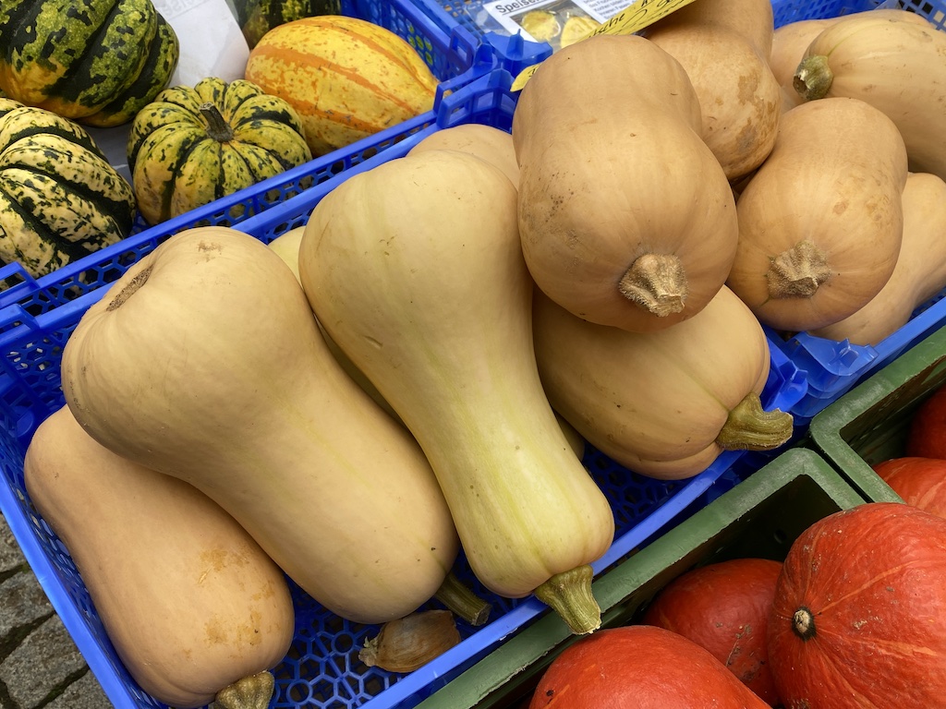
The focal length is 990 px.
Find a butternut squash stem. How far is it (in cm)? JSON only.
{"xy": [755, 426], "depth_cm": 50.7}
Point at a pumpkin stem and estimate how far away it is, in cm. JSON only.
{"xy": [656, 283], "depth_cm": 43.3}
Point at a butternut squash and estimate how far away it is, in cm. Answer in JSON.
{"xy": [462, 362], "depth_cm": 47.8}
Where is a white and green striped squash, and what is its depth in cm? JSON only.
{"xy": [209, 145], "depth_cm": 66.9}
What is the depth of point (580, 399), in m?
0.514
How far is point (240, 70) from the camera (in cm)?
78.3
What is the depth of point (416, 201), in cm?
46.0
